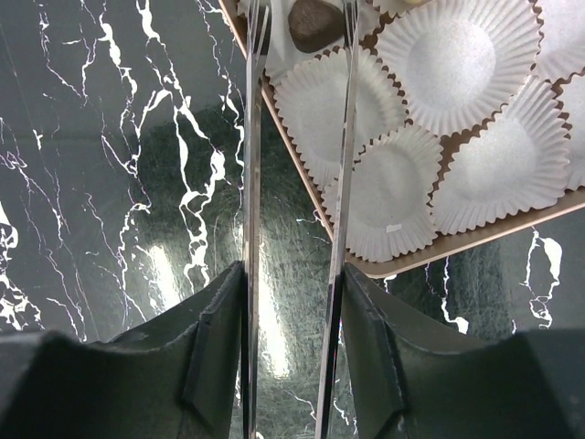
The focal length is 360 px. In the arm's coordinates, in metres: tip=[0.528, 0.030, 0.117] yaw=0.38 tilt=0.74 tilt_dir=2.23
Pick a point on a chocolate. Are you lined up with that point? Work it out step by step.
Chocolate: pixel (315, 22)
Spot straight below the gripper: (329, 227)
Offset right in the picture ≈ -0.005 m
Offset up in the picture ≈ 0.125 m
Picture right, in the arm's axes = (cos(yaw), sin(yaw)) = (cos(0.38), sin(0.38)) = (0.929, 0.371)
Picture up, in the arm's axes = (-sin(yaw), cos(yaw)) = (-0.371, 0.929)
Move = offset right · picture right + offset up · picture up = -0.005 · (0.929, 0.371) + 0.125 · (-0.371, 0.929) = (-0.051, 0.114) m
Target = tip + move = (0.528, 0.030) + (-0.051, 0.114) = (0.477, 0.144) m
Length of the move = √((-0.051)² + 0.114²) = 0.125 m
Lined up (within 0.02 m)? 0.125 ≥ 0.02, so no
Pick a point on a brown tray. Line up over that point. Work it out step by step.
Brown tray: pixel (445, 246)
Spot straight below the gripper: (329, 227)
Offset right in the picture ≈ 0.070 m
Offset up in the picture ≈ -0.001 m
Picture right, in the arm's axes = (cos(yaw), sin(yaw)) = (cos(0.38), sin(0.38)) = (0.929, 0.371)
Picture up, in the arm's axes = (-sin(yaw), cos(yaw)) = (-0.371, 0.929)
Move = offset right · picture right + offset up · picture up = 0.070 · (0.929, 0.371) + (-0.001) · (-0.371, 0.929) = (0.065, 0.025) m
Target = tip + move = (0.528, 0.030) + (0.065, 0.025) = (0.593, 0.055) m
Length of the move = √(0.065² + 0.025²) = 0.070 m
Lined up already (within 0.02 m)? 0.070 ≥ 0.02, so no
